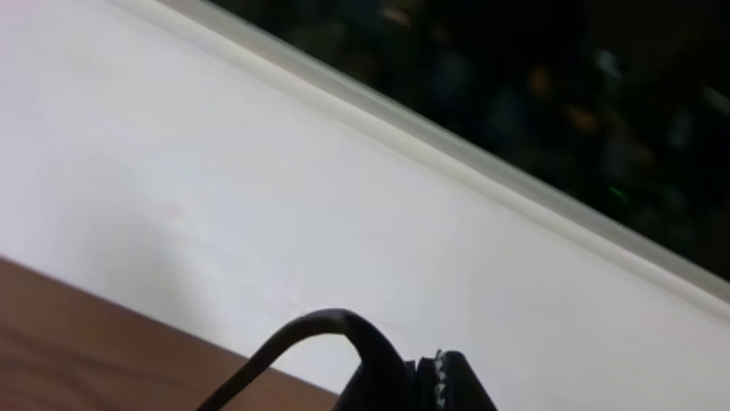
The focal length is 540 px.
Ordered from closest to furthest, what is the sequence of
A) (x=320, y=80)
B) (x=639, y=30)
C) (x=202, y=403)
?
(x=320, y=80), (x=202, y=403), (x=639, y=30)

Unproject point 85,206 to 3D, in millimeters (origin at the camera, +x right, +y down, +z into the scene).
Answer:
(-303, 0, 614)

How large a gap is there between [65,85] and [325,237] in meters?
0.294

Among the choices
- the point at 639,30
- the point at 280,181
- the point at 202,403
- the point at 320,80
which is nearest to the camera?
the point at 320,80

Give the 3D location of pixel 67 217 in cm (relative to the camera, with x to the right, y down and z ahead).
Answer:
(-32.8, 1.3, 62.5)

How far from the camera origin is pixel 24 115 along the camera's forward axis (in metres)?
0.565

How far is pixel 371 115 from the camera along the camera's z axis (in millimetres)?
522

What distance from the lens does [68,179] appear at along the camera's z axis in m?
0.598

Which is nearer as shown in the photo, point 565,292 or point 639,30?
point 565,292

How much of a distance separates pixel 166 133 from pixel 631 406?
0.651 m

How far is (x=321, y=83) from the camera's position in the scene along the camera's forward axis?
52.1 cm

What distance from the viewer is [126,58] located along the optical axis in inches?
20.46

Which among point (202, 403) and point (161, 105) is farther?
point (202, 403)

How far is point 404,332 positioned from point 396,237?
13.8 centimetres

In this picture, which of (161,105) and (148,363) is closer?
(161,105)

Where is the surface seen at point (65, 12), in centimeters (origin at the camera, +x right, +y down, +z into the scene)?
(-26.9, -17.5, 50.4)

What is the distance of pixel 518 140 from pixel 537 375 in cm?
71.8

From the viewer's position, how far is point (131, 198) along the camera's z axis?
601 mm

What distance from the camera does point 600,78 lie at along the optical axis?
1183 mm

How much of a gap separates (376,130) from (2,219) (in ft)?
1.444

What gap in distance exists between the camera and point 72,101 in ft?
1.808

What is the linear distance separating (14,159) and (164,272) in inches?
7.59

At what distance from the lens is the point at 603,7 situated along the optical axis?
1107mm
